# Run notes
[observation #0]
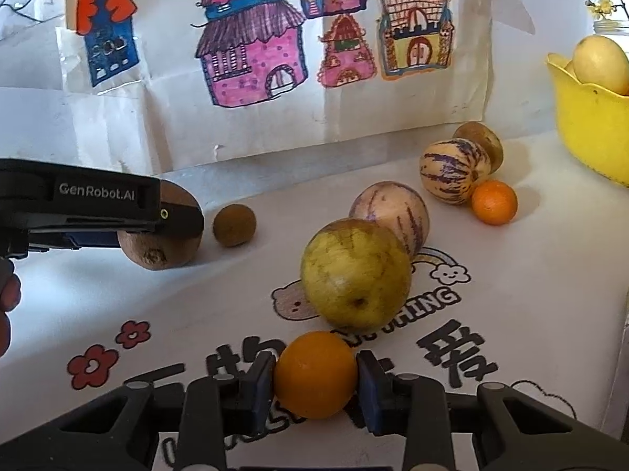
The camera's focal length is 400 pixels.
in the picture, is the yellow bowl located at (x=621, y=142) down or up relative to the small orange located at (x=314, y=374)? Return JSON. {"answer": "up"}
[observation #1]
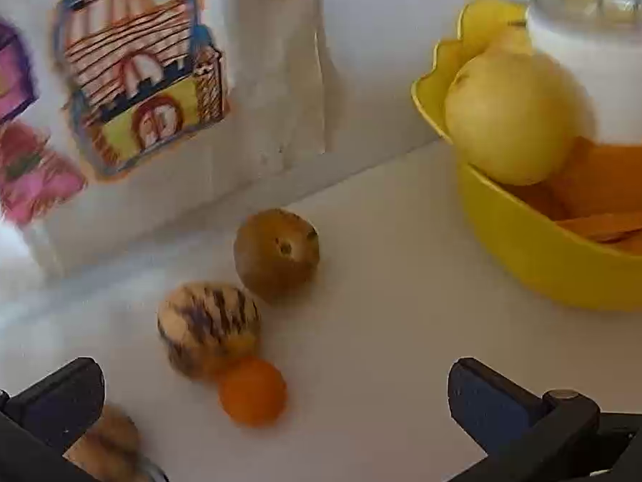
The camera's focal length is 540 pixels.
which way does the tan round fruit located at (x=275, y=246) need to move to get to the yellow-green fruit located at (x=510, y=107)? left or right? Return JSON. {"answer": "right"}
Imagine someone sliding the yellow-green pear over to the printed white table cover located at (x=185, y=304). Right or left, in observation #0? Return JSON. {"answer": "left"}
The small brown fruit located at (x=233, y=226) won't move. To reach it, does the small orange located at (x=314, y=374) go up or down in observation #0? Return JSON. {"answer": "up"}
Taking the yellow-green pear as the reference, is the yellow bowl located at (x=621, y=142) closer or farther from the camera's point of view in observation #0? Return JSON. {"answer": "farther"}
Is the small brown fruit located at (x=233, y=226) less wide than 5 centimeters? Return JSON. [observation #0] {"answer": true}
